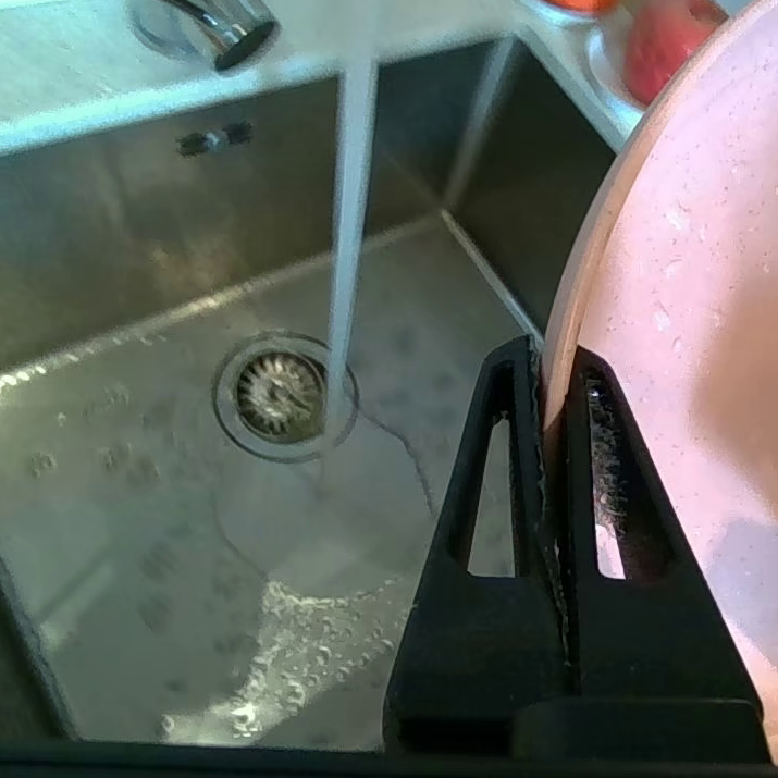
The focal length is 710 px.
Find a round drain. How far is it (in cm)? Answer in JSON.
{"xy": [271, 384], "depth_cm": 56.2}
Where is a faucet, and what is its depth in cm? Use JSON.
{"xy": [236, 28], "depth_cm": 37.8}
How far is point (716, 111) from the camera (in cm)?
15.2
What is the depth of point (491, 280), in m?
0.664
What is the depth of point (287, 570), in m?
0.502
